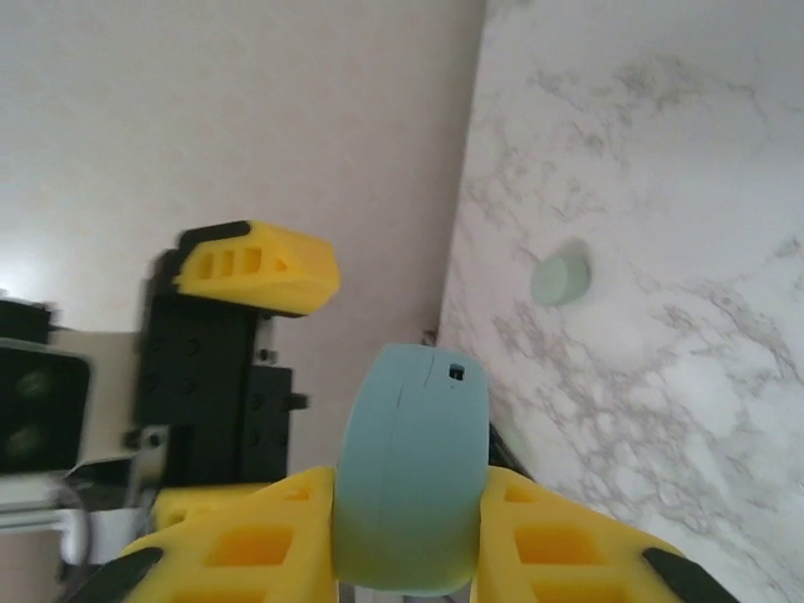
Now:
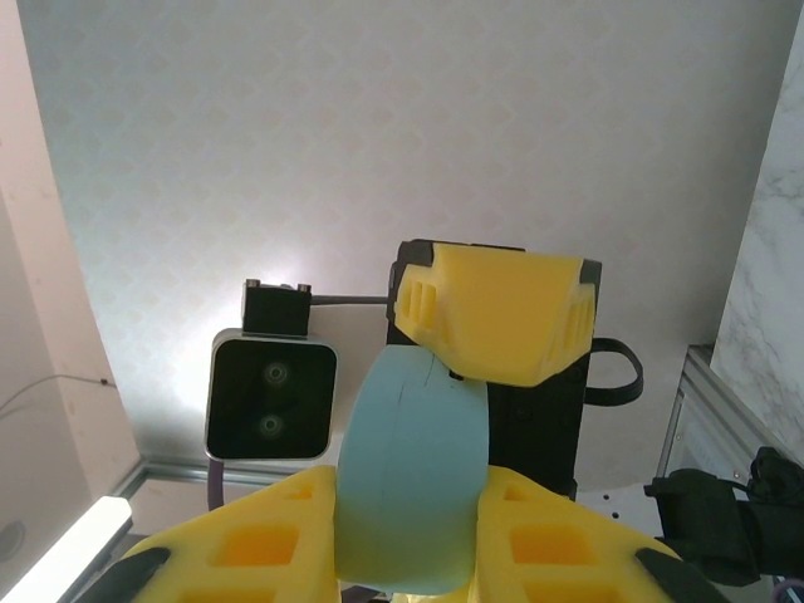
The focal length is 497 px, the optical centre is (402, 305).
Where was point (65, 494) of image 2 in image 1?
out of view
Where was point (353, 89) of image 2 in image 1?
[64, 57]
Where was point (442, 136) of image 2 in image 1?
[176, 122]
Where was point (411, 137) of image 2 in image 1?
[140, 119]
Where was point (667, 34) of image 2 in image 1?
[388, 53]
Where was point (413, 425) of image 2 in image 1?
moved
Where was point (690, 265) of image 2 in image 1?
[419, 260]
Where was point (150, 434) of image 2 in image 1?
out of view
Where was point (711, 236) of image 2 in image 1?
[434, 235]
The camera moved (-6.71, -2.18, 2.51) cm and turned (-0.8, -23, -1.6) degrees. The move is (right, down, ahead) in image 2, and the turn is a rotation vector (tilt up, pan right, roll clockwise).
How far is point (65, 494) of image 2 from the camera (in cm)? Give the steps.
In image 1: out of view, so can't triangulate
Depth ≈ 201.2 cm
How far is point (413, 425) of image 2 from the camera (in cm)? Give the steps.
In image 1: it moved, so can't triangulate
Depth ≈ 8.4 cm
